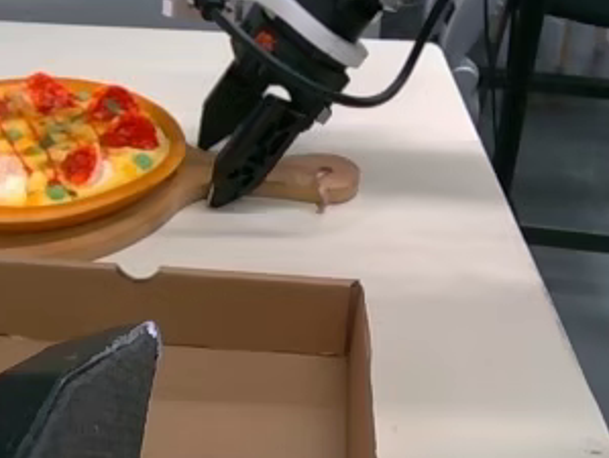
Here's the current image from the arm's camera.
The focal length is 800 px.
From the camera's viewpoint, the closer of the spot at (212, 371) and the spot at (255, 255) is the spot at (212, 371).
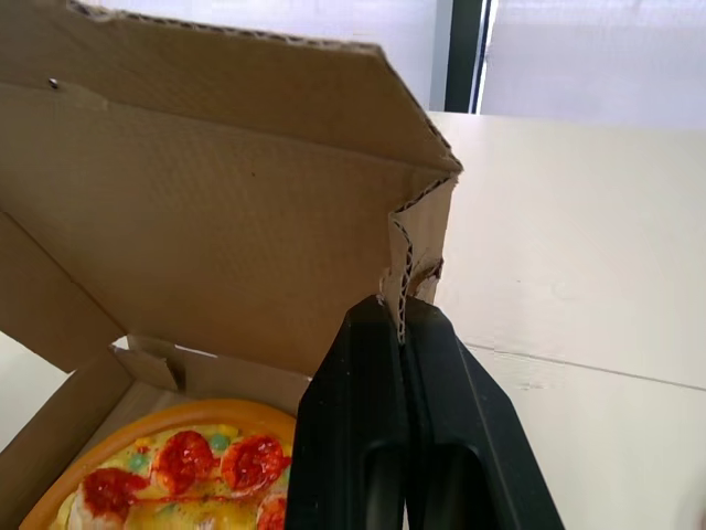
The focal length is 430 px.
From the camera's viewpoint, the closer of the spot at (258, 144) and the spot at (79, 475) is the spot at (258, 144).
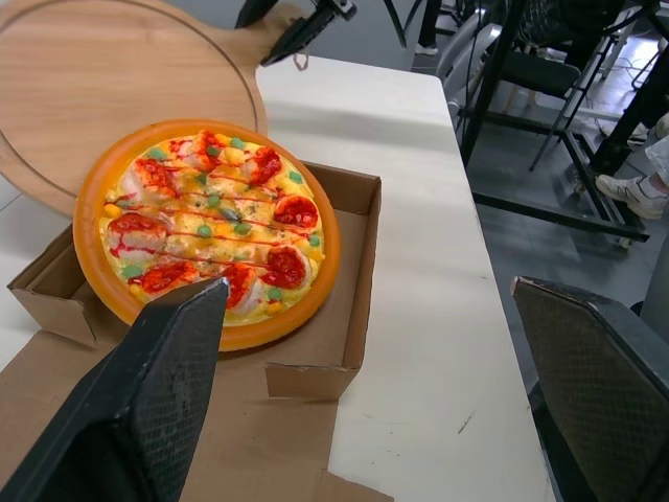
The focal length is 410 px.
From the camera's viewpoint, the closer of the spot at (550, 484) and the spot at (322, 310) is the spot at (550, 484).
